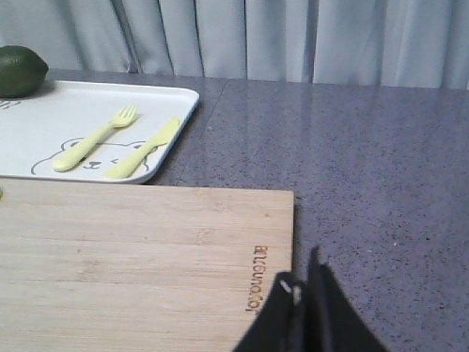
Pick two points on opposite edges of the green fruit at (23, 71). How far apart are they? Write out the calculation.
Actual size: about 6.5 cm
Edge pixels: (23, 46), (23, 96)
Size in pixels = 96 - 46 = 50 px
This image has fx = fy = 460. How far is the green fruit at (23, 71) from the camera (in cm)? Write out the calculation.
Distance = focal length * actual size / size in pixels = 460 * 6.5 / 50 = 59.8 cm
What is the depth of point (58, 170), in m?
0.470
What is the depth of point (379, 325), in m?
0.318
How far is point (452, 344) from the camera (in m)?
0.307
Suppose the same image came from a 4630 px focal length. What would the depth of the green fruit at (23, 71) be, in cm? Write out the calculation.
Distance = focal length * actual size / size in pixels = 4630 * 6.5 / 50 = 601.9 cm
